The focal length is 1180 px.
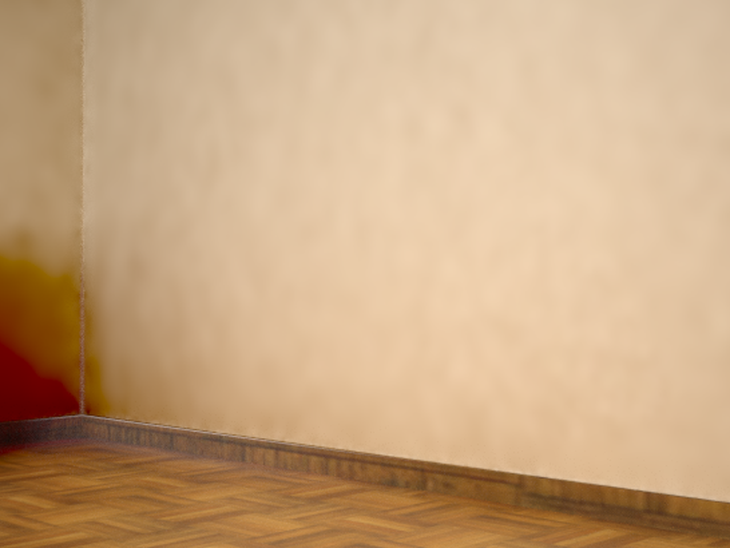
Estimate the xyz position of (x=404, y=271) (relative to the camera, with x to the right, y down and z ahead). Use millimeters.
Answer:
(134, -8, 4041)

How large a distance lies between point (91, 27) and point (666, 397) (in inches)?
130

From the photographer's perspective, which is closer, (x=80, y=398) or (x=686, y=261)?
(x=686, y=261)

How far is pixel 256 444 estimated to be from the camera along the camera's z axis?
15.0 feet

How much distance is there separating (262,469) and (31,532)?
48.0 inches

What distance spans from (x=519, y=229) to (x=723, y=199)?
27.1 inches

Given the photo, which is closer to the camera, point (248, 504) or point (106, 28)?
point (248, 504)

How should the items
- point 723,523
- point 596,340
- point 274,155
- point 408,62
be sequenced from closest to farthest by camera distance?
point 723,523 < point 596,340 < point 408,62 < point 274,155

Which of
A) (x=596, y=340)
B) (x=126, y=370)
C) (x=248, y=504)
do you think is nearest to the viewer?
(x=596, y=340)

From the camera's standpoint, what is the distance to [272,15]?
14.8 ft

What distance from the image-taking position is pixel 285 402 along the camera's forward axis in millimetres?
4468

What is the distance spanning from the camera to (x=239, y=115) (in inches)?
183

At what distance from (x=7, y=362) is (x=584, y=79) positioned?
2.94m

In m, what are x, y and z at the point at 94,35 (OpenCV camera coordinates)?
(-1.26, -1.11, 5.39)

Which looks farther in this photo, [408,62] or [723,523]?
[408,62]

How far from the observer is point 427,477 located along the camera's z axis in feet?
13.0

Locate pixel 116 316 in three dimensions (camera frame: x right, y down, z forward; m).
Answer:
(-1.11, 0.19, 5.25)

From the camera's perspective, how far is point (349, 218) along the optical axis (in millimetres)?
4222

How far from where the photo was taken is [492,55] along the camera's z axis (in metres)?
3.77

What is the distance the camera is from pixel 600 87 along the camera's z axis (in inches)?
137

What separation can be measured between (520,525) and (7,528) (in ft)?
4.81

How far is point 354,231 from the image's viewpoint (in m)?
4.20

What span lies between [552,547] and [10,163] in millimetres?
3143
